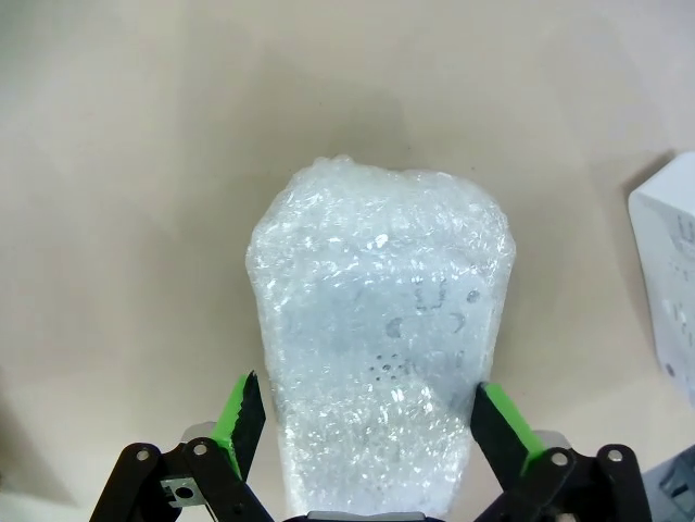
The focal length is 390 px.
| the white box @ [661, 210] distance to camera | 0.131m. |
